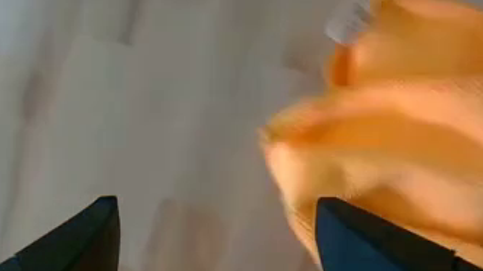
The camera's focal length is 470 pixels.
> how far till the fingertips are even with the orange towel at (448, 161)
Something like 8 centimeters.
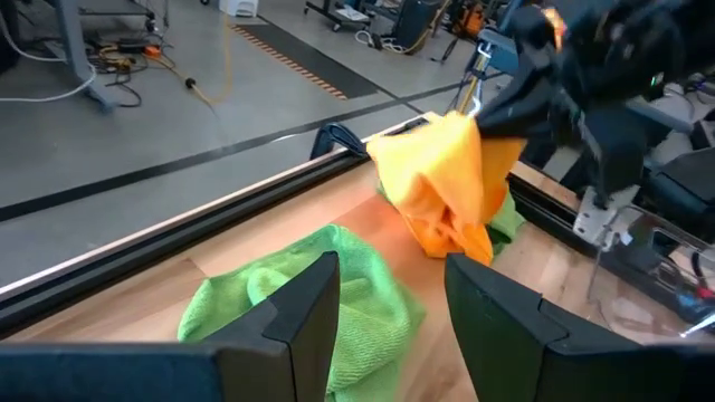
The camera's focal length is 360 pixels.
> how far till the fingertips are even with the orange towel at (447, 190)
Something like 20 centimeters.
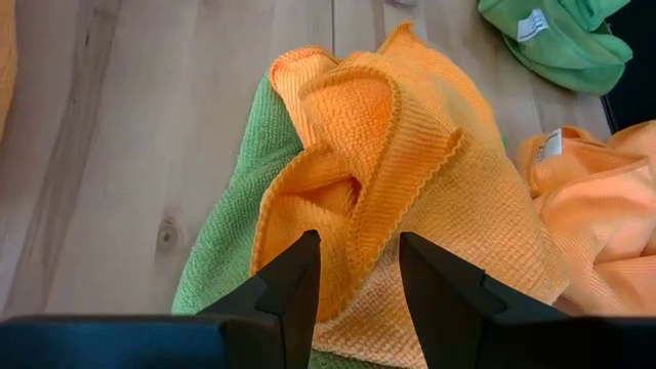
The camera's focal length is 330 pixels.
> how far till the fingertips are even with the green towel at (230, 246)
Something like 3 centimeters.
